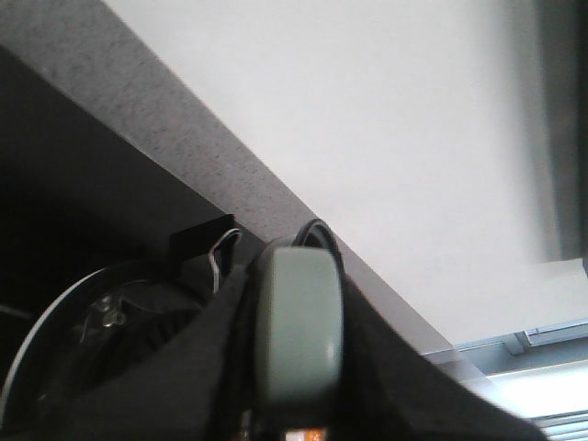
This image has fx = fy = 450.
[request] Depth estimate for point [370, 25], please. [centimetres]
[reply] 35.6
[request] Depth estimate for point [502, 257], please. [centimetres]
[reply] 72.3
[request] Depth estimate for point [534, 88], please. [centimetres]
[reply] 41.8
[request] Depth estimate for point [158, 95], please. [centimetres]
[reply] 36.6
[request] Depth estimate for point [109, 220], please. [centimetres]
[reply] 28.0
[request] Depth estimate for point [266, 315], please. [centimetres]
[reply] 8.8
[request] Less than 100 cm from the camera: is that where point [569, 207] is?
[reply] Yes.
